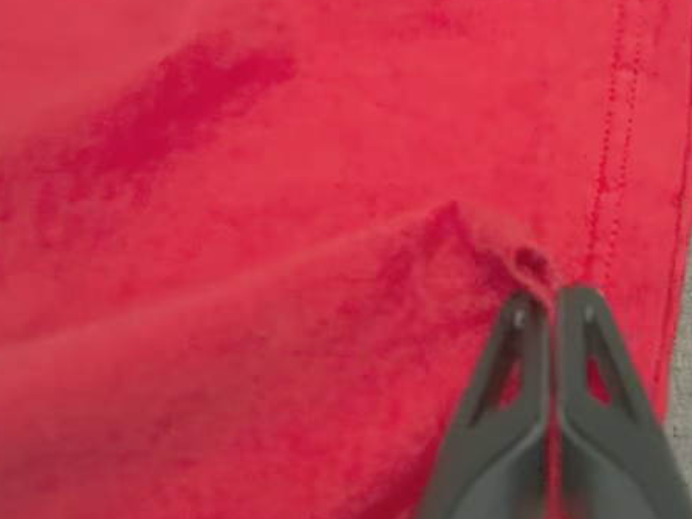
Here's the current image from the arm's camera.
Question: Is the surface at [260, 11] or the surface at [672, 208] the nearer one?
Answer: the surface at [672, 208]

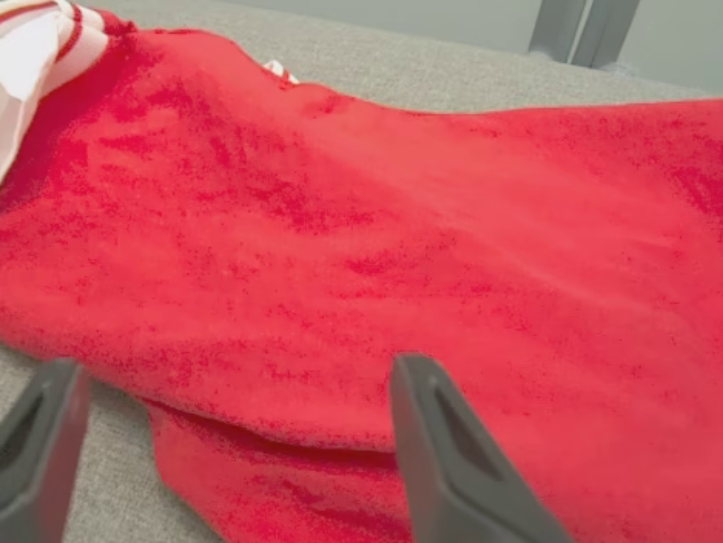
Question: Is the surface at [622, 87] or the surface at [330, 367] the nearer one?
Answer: the surface at [330, 367]

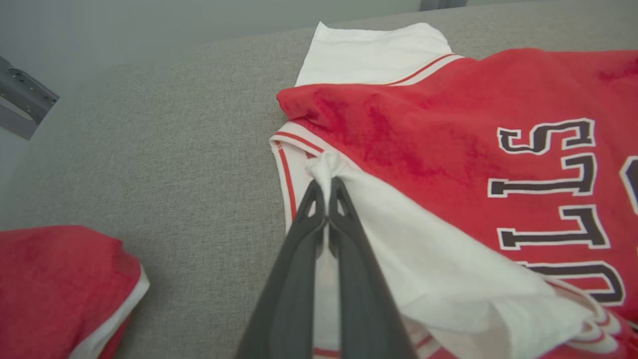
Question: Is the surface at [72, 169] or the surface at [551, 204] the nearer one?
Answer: the surface at [551, 204]

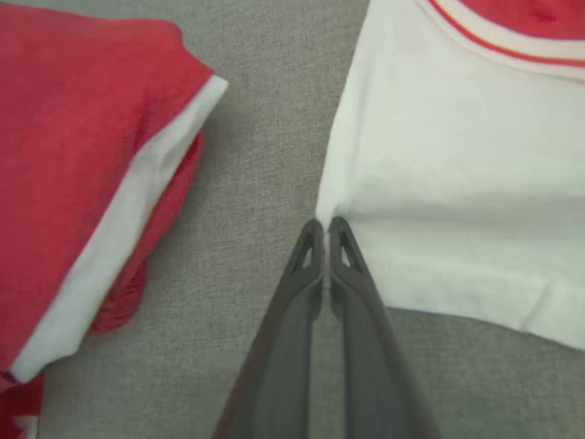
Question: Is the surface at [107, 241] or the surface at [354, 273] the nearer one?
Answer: the surface at [354, 273]

